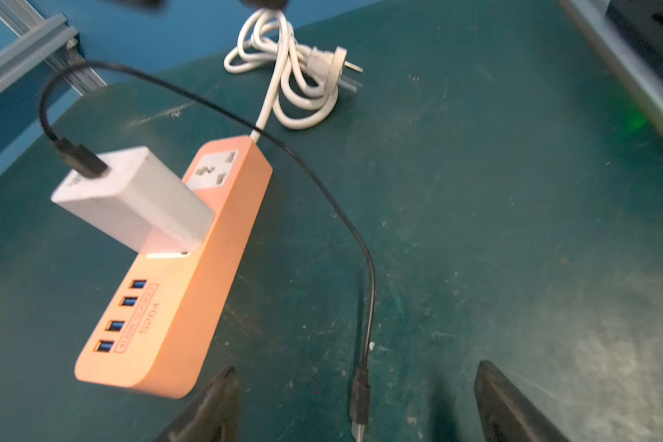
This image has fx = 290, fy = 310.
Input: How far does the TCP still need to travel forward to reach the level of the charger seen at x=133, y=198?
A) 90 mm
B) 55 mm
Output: B)
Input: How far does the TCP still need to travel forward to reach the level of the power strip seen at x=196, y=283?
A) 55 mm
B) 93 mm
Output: A)
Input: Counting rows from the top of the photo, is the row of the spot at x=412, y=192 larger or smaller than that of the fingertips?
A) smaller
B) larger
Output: A)
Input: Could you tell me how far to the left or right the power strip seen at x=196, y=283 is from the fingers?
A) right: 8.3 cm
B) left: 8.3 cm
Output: B)
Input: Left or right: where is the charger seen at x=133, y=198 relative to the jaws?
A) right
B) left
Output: B)
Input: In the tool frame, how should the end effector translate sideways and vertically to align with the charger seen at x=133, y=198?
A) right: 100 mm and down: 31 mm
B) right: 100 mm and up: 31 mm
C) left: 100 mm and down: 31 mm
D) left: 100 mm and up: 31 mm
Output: D)
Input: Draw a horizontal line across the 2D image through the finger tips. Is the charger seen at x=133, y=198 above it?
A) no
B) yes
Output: B)
